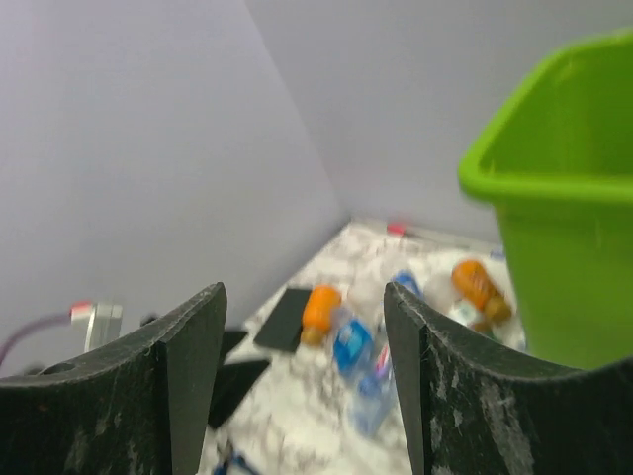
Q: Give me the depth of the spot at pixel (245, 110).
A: Roughly 85.8 cm.
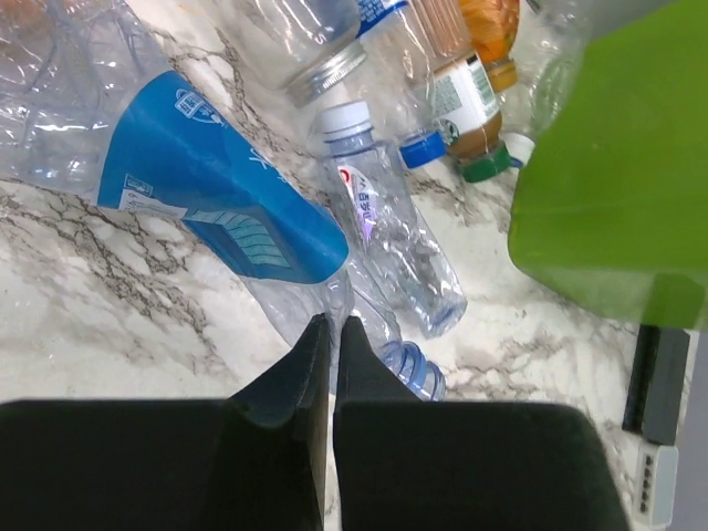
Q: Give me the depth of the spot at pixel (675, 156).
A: Roughly 30.7 cm.
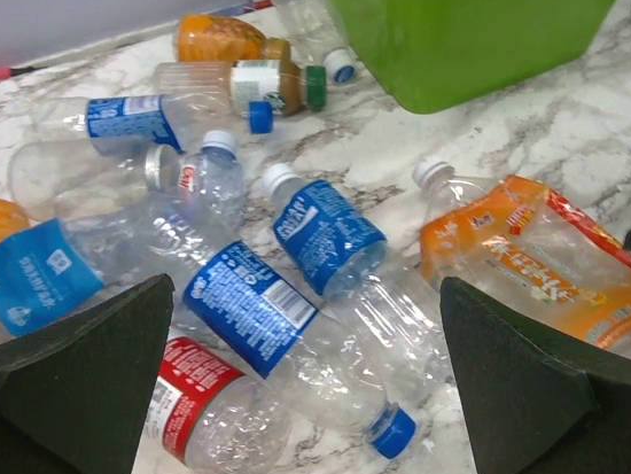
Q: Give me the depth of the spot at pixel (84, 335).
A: Roughly 9.6 cm.
